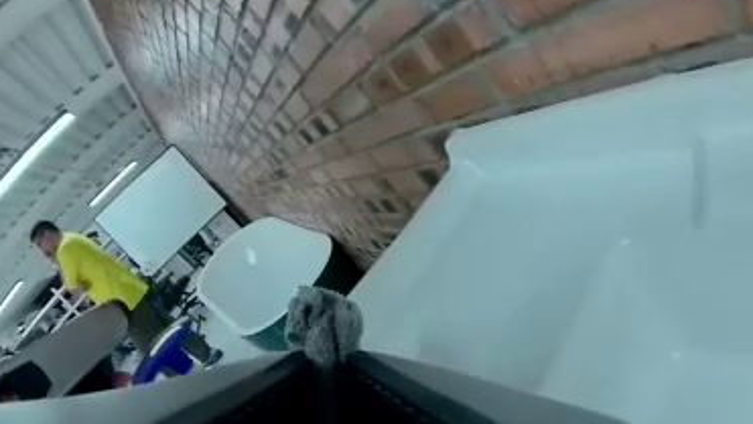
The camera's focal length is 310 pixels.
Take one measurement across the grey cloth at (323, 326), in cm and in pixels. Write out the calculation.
Physical size ≈ 2.9 cm
Edges: (289, 309), (358, 344)
Apparent size = √((358 - 289)² + (344 - 309)²) = 77 px
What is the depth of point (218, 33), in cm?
64.6
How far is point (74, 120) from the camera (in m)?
2.42
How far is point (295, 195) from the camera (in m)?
1.22
